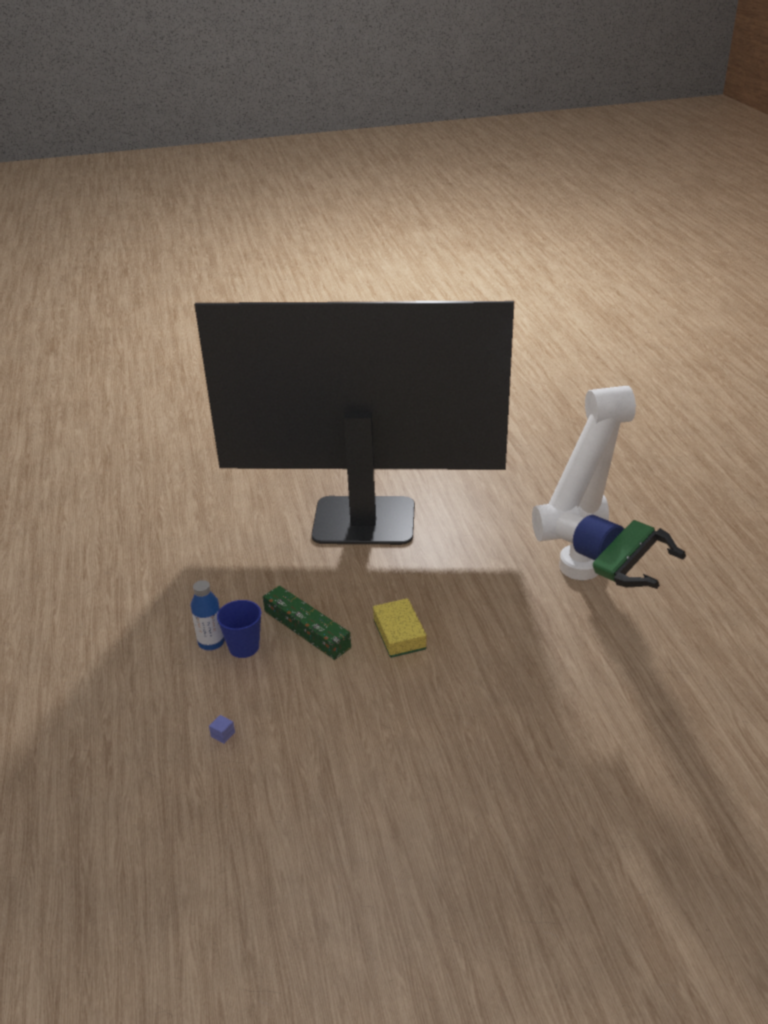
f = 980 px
> Of the sponge located at (x=399, y=628) and the spot at (x=226, y=1005), which sits deeper in the scene?
The sponge located at (x=399, y=628)
> From the camera, how far is the cube located at (x=221, y=729)? No need to be exact.
1.6 m
> Tell me which of the bottle located at (x=206, y=617) and the spot at (x=357, y=533) sits nearer to the lens.
The bottle located at (x=206, y=617)
